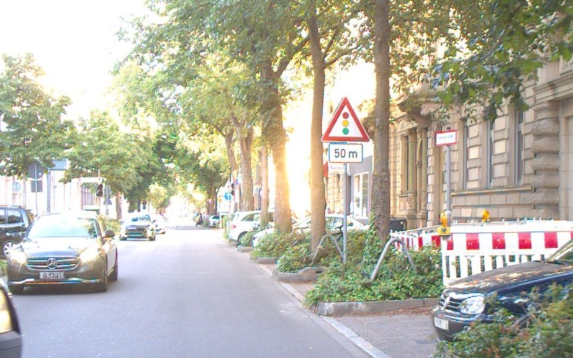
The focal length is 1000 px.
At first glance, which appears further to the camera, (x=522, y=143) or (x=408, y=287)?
(x=522, y=143)

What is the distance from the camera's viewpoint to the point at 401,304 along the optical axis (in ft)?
49.3

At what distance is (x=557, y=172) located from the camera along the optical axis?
24.0 metres

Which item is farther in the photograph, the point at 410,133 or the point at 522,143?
the point at 410,133

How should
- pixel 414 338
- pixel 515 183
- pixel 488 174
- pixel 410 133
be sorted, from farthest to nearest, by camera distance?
pixel 410 133 > pixel 488 174 > pixel 515 183 > pixel 414 338

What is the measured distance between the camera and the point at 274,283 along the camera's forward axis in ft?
71.6

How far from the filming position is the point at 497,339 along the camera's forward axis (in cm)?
704

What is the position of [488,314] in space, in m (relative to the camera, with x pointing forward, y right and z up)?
(8.56, 1.72, -1.11)

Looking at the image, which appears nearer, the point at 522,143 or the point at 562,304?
the point at 562,304

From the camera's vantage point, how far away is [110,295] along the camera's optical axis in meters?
18.3

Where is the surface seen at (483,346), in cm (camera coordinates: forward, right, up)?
(700, 138, -112)

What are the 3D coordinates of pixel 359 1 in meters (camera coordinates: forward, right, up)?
(18.30, 1.32, 3.05)

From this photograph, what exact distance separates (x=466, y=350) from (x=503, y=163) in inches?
810

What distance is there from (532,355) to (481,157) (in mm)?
23490

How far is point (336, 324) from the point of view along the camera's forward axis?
1394cm

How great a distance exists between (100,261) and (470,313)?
11.0 m

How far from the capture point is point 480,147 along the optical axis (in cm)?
2956

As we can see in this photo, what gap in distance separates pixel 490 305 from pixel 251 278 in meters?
15.1

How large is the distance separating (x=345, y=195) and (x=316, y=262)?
3201 centimetres

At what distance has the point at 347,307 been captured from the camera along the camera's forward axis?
14956mm

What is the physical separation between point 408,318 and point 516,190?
12.8 metres

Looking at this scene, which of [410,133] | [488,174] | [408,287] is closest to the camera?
[408,287]

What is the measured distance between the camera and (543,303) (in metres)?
7.36
